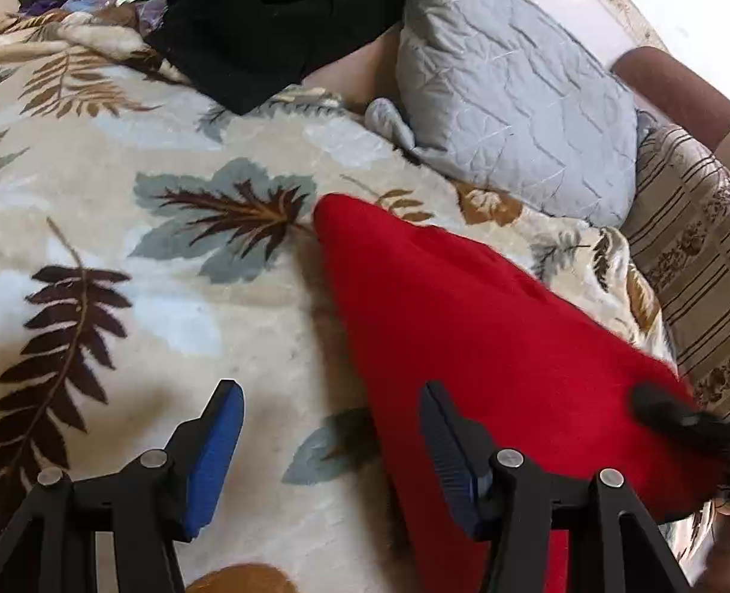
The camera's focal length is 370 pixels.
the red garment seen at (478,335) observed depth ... 6.9 in
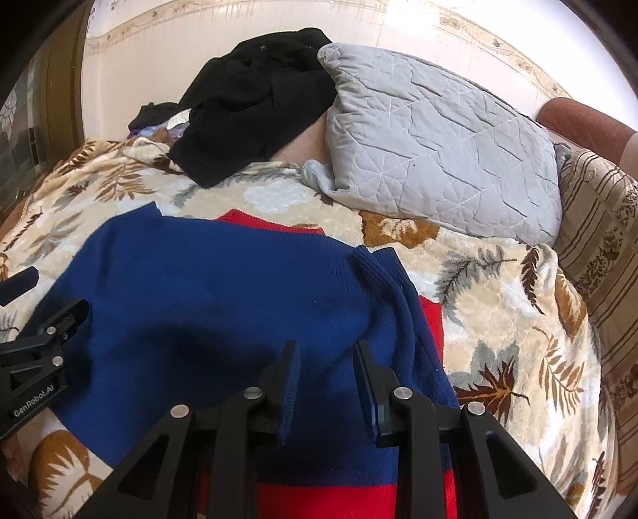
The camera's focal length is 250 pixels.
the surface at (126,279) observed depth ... 6.6 in
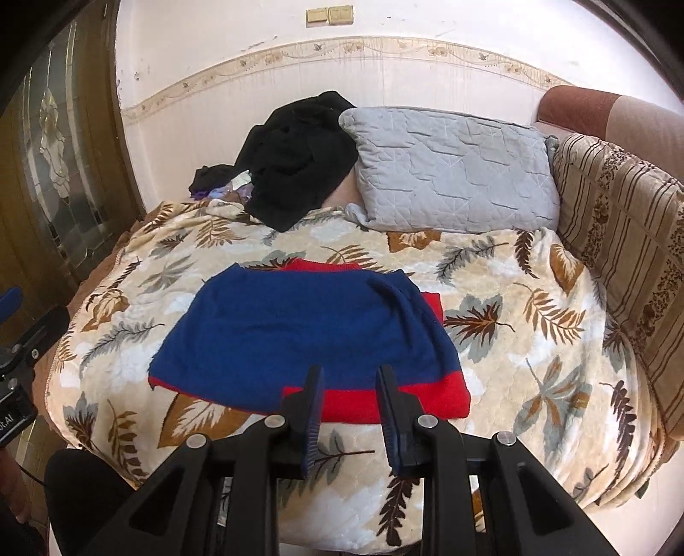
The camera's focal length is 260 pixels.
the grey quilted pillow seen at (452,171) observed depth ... 20.9 in
